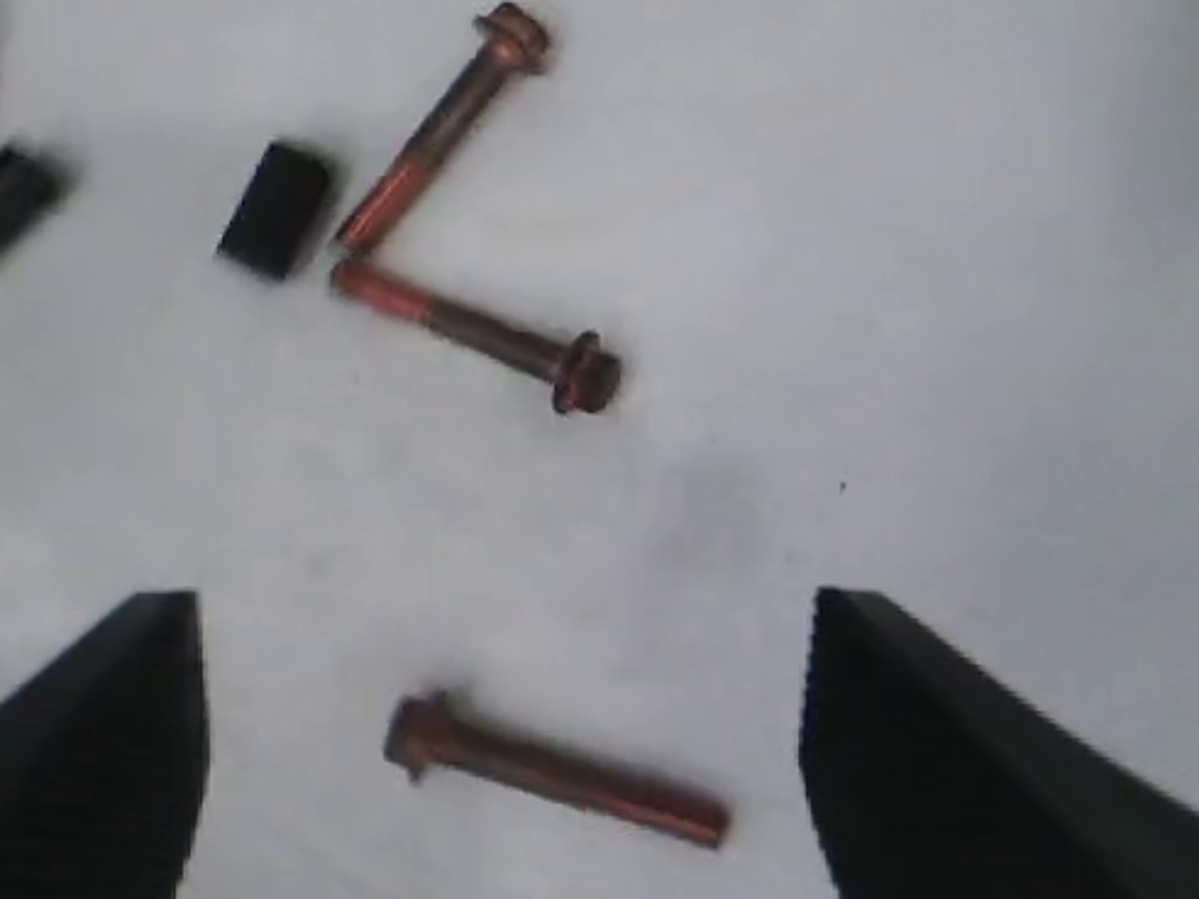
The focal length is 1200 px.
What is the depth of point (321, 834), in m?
0.268
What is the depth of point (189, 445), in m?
0.290
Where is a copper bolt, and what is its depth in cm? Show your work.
Location: (426, 738)
Edges: (389, 728), (720, 804)
Size in pixels = sqrt((720 - 389)**2 + (804 - 728)**2) = 340 px
Physical size ~ 7.1 cm
Depth = focal length * physical size / size in pixels = 1200 * 7.1 / 340 = 25.1 cm
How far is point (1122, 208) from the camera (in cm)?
25.9
